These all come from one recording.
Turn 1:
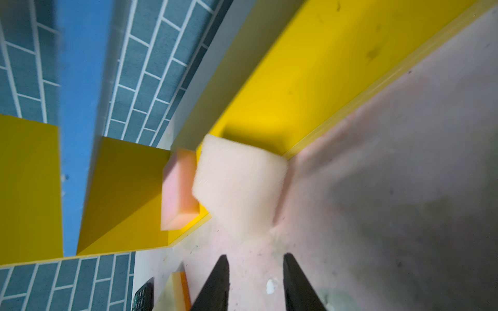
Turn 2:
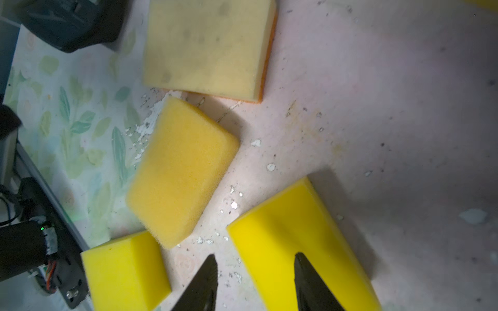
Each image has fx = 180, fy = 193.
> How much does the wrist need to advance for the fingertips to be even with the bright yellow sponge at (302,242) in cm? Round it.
Looks like 2 centimetres.
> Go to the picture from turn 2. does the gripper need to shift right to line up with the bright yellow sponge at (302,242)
Yes
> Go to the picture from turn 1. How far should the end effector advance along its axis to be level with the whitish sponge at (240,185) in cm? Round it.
About 6 centimetres.
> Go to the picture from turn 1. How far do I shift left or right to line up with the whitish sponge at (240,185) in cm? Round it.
That's 1 centimetre left.
